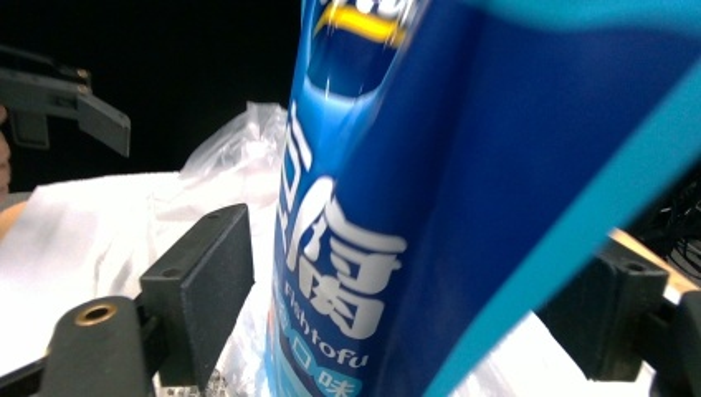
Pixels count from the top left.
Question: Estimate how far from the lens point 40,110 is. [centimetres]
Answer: Looks like 22.1 centimetres.

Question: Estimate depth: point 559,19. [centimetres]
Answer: Approximately 4.2 centimetres.

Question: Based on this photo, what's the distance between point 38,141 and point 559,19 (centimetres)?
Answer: Roughly 30.6 centimetres.

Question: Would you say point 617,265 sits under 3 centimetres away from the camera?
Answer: no

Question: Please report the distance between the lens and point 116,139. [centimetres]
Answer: Depth: 23.1 centimetres.

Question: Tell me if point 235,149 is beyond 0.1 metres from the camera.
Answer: yes

